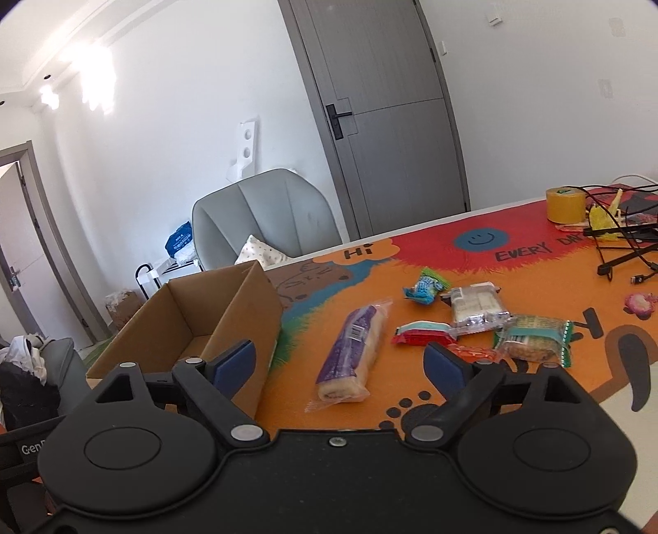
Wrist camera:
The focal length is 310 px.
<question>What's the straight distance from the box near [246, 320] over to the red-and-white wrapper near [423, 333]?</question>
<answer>6.9 inches</answer>
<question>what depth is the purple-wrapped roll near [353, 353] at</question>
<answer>10.9 inches</answer>
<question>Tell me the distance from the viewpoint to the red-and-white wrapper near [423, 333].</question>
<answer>11.6 inches</answer>
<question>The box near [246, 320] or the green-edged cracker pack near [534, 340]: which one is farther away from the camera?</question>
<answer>the box</answer>
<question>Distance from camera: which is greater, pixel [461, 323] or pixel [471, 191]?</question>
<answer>pixel [471, 191]</answer>
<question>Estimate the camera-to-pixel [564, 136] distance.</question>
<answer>30.3 inches</answer>
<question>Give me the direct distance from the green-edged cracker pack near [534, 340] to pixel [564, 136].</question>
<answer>38.1 inches</answer>
